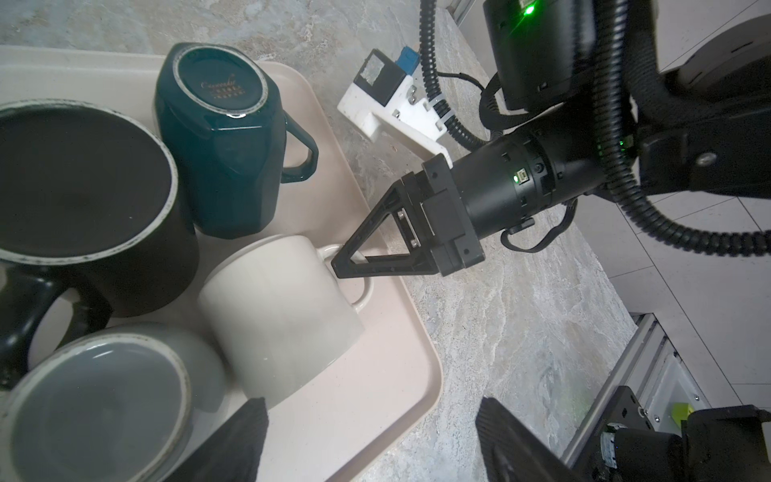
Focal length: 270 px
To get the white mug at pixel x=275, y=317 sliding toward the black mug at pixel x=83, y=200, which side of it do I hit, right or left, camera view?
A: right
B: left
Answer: A
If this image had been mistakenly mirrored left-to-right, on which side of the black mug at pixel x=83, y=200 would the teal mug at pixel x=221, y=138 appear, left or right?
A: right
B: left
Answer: B
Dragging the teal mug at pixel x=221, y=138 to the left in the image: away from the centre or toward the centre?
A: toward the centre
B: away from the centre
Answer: B
